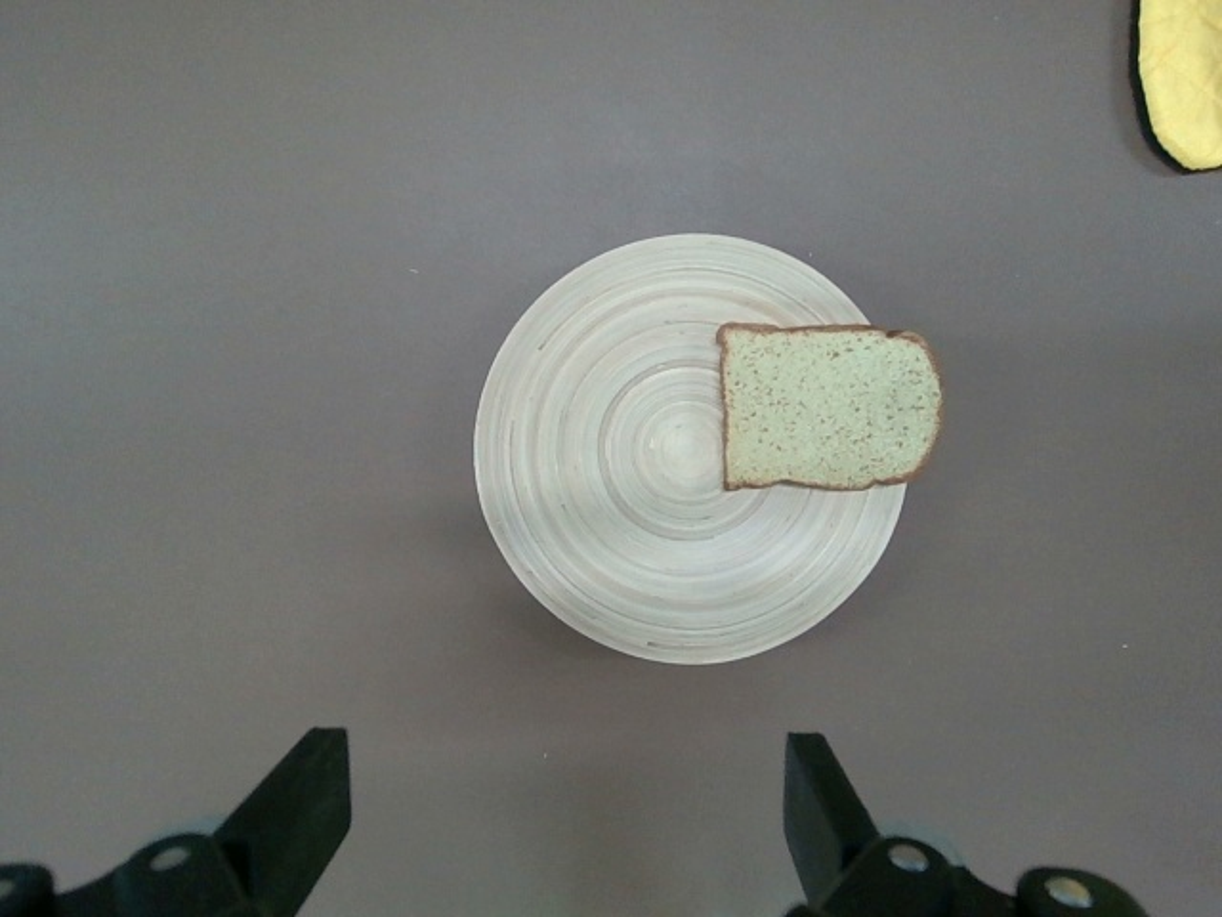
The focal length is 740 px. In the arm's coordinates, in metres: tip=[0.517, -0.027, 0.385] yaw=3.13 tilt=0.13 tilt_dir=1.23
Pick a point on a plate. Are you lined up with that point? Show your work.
Plate: pixel (608, 511)
Where the gripper would land: (624, 443)
Offset right in the picture ≈ -0.012 m
Offset up in the picture ≈ -0.049 m
Picture right, in the arm's axes = (cos(yaw), sin(yaw)) = (cos(3.13), sin(3.13)) = (-1.000, 0.012)
Picture up, in the arm's axes = (-sin(yaw), cos(yaw)) = (-0.012, -1.000)
Move = offset right · picture right + offset up · picture up = -0.012 · (-1.000, 0.012) + (-0.049) · (-0.012, -1.000) = (0.013, 0.049) m
Target = tip + move = (0.517, -0.027) + (0.013, 0.049) = (0.530, 0.022) m
Length of the move = √(0.013² + 0.049²) = 0.051 m
Lined up (within 0.02 m)? 0.051 ≥ 0.02, so no
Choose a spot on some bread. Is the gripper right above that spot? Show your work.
Bread: pixel (833, 405)
Where the gripper would land: (624, 443)
Offset right in the picture ≈ 0.140 m
Offset up in the picture ≈ 0.031 m
Picture right, in the arm's axes = (cos(yaw), sin(yaw)) = (cos(3.13), sin(3.13)) = (-1.000, 0.012)
Picture up, in the arm's axes = (-sin(yaw), cos(yaw)) = (-0.012, -1.000)
Move = offset right · picture right + offset up · picture up = 0.140 · (-1.000, 0.012) + 0.031 · (-0.012, -1.000) = (-0.140, -0.029) m
Target = tip + move = (0.517, -0.027) + (-0.140, -0.029) = (0.377, -0.056) m
Length of the move = √((-0.140)² + (-0.029)²) = 0.143 m
Lined up (within 0.02 m)? 0.143 ≥ 0.02, so no
